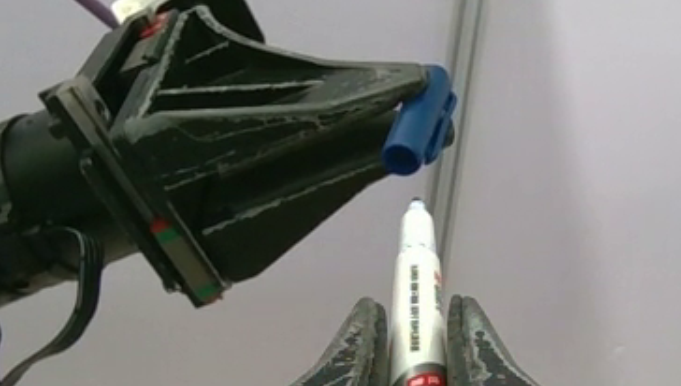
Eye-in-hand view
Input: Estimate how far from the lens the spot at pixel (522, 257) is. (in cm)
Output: 93.3 cm
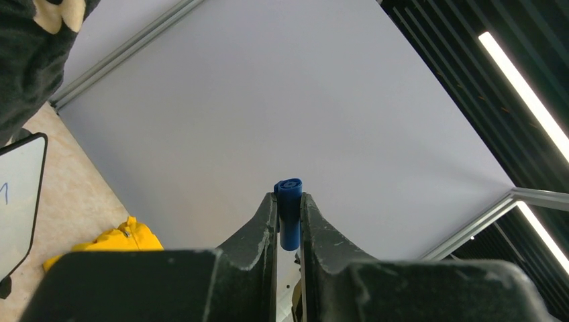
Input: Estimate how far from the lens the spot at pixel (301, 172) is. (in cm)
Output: 85.5 cm
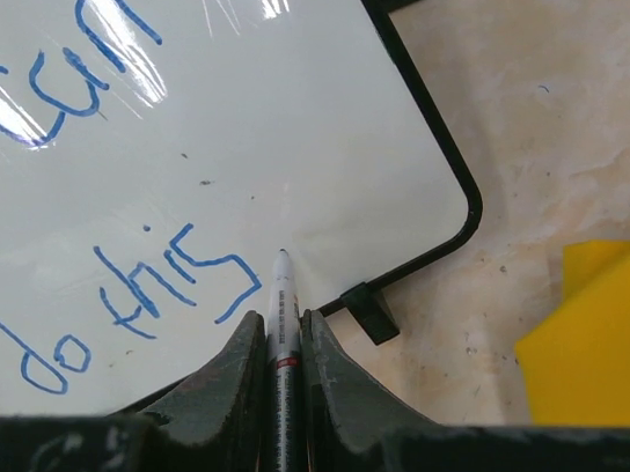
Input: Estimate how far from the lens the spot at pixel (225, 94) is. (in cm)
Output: 19.1 cm
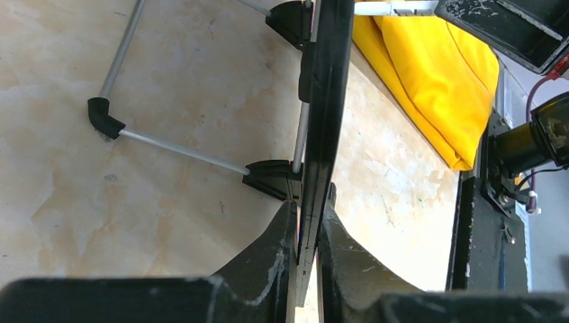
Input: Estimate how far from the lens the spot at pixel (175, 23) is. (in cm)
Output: 28.9 cm
